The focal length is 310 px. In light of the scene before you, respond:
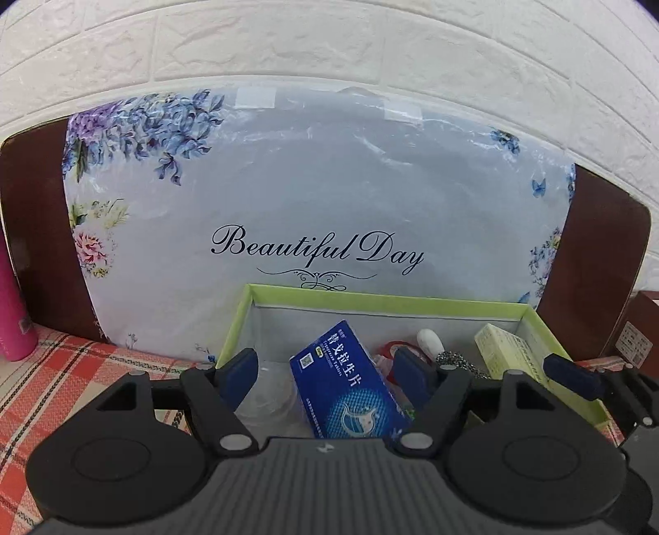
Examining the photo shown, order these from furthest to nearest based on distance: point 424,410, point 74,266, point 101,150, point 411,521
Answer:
1. point 74,266
2. point 101,150
3. point 424,410
4. point 411,521

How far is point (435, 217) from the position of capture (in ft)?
0.76

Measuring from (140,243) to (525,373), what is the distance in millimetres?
280

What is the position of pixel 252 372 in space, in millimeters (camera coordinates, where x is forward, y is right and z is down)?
(128, -32, 42)

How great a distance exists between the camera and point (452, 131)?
19.9cm

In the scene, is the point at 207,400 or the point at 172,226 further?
the point at 172,226

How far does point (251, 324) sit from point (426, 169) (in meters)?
0.19

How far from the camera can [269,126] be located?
0.20m

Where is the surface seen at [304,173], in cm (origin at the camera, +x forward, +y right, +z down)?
(21.3, -1.5, -7.6)

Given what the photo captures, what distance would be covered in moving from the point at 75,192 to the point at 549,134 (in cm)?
45.1

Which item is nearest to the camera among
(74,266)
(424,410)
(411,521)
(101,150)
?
(411,521)

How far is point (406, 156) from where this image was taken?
20.8 cm

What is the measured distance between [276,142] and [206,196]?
0.220 feet

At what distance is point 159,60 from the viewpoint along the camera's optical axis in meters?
0.18

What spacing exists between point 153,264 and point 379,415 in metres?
0.22

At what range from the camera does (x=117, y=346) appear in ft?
0.95

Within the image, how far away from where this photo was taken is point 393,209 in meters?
0.23

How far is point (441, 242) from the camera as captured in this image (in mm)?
240

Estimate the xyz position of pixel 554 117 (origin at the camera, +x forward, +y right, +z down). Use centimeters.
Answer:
(20.4, 22.3, -15.7)

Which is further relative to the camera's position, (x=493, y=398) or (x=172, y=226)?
(x=172, y=226)

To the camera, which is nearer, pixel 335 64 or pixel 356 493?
pixel 356 493

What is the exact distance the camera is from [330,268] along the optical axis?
9.81 inches

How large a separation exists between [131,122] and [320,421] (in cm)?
26.5
